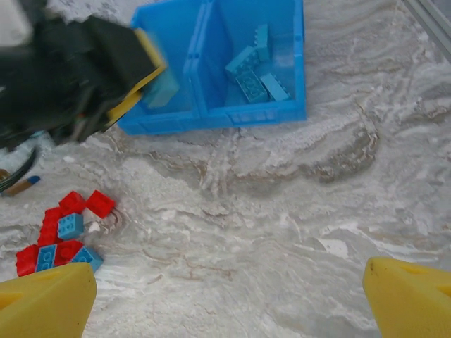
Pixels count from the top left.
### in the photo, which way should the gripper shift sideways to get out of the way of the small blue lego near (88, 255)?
right

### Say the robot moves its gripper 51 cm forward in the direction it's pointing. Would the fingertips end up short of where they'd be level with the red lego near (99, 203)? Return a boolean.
false

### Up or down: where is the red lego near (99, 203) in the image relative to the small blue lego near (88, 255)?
up

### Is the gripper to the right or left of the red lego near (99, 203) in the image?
right

